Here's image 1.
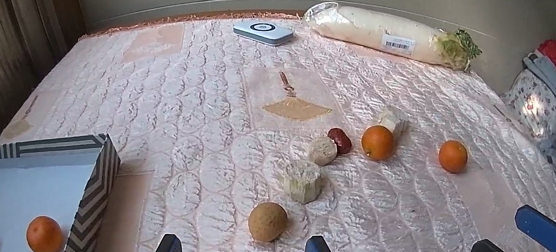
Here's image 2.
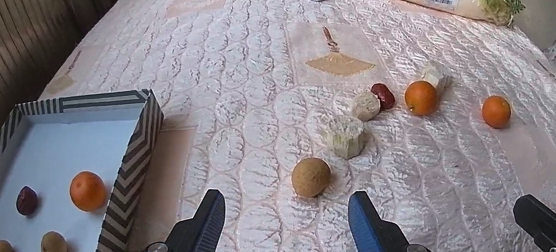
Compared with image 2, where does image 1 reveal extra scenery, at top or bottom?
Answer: top
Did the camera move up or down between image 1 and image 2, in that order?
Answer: down
